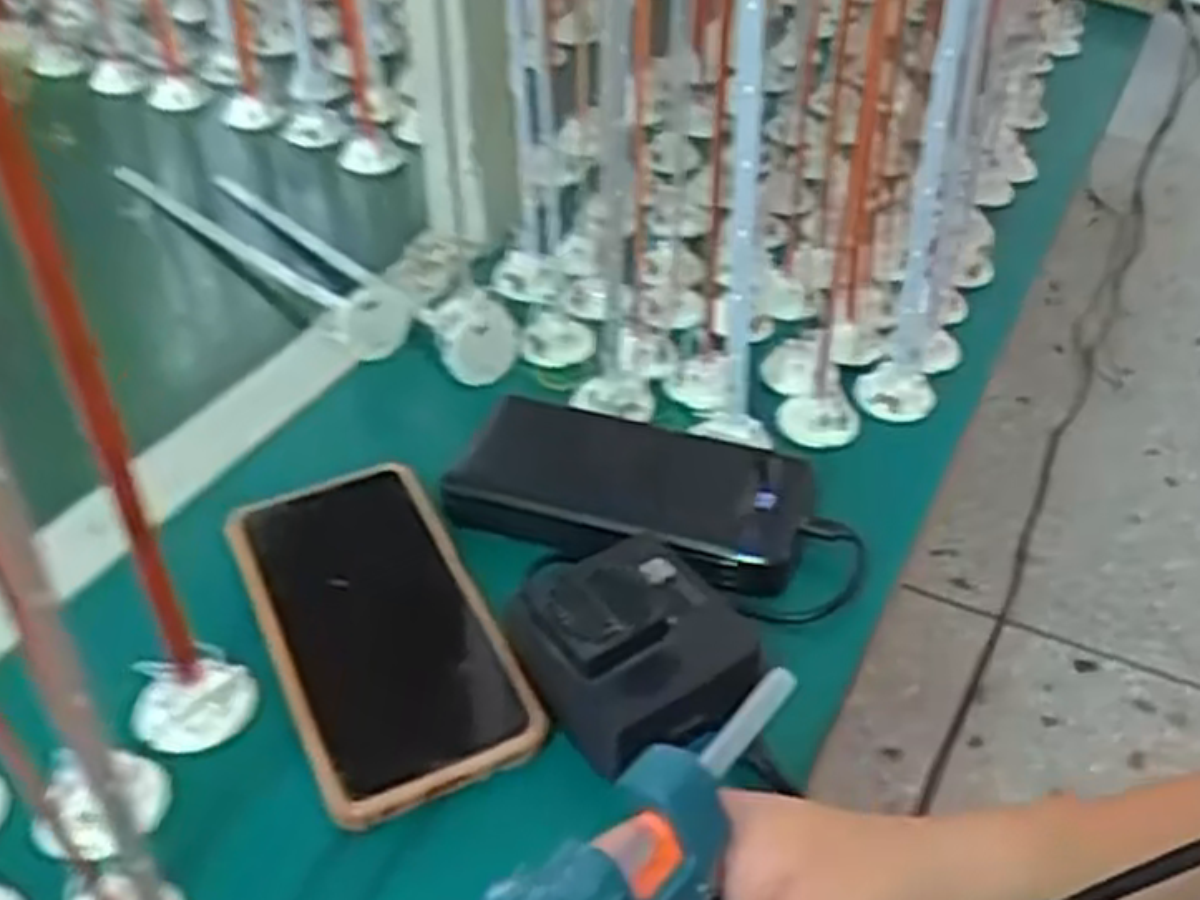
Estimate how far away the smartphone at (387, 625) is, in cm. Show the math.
Opposite edges: (318, 483), (450, 792)
True span across the line of sight ≈ 13.2 cm
Apparent span = sqrt((450 - 318)^2 + (792 - 483)^2) = 336 px
Focal length ≈ 1200 px
Depth = focal length * true span / apparent span = 1200 * 13.2 / 336 = 47.1 cm
